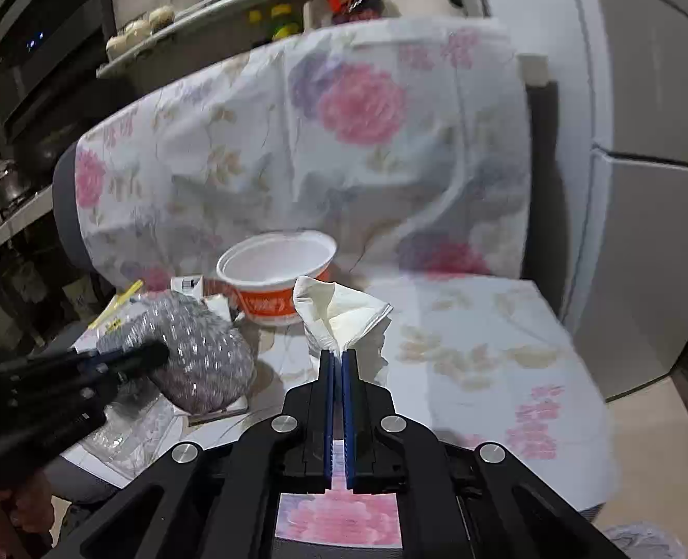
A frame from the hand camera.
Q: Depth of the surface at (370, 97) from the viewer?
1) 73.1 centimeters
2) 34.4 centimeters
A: 2) 34.4 centimeters
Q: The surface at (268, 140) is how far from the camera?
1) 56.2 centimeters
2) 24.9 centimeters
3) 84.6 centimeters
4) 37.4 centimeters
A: 4) 37.4 centimeters
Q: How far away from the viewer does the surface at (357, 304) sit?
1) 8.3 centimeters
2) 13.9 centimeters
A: 2) 13.9 centimeters
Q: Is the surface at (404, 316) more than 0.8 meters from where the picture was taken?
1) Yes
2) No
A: 2) No
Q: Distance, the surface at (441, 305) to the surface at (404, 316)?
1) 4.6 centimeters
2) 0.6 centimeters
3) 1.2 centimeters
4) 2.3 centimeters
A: 1) 4.6 centimeters
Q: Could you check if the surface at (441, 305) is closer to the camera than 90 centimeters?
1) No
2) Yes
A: 2) Yes
